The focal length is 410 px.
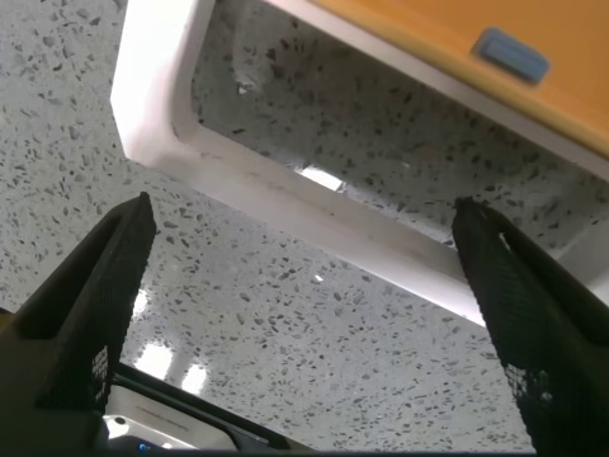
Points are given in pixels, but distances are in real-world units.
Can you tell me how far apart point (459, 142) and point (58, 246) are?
0.529 feet

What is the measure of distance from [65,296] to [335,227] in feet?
0.223

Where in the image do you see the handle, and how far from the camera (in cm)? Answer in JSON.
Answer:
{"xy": [287, 210], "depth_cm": 11.2}

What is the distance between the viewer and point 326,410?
0.675 feet

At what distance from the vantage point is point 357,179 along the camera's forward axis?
141 mm

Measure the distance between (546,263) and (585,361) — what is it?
2.6 centimetres

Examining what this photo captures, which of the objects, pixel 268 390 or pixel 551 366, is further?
pixel 268 390

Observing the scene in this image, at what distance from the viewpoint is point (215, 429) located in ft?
0.990

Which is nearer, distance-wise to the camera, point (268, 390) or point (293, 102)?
point (293, 102)

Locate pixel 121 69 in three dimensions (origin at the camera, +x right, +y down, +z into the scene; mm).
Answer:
(-44, -38, 94)

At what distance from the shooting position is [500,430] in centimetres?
20.0

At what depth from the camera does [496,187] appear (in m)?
0.138

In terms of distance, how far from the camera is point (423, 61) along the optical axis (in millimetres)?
73

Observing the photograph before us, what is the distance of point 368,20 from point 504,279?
0.066m

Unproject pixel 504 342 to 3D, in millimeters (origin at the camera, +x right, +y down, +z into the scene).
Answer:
(47, 27, 100)

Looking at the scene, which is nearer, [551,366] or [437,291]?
[551,366]

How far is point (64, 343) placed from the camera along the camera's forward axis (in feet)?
0.238

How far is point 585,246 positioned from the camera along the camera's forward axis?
0.121 metres
